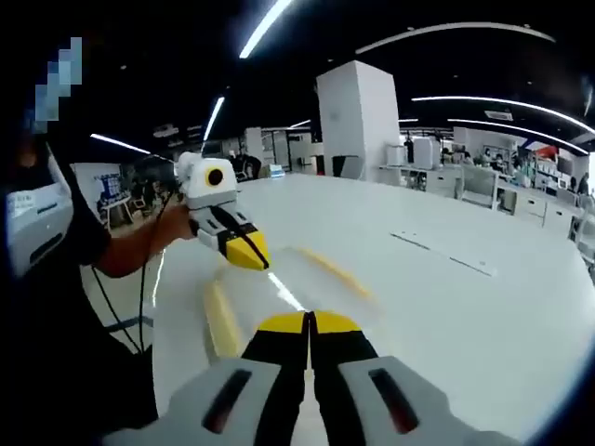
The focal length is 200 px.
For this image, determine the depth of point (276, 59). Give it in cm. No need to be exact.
249 cm
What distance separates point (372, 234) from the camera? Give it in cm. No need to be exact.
51 cm
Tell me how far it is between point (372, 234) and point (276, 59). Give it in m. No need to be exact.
3.64 m
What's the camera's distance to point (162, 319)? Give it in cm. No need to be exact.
24 cm
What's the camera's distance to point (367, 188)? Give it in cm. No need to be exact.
113 cm
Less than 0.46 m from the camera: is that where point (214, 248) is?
yes
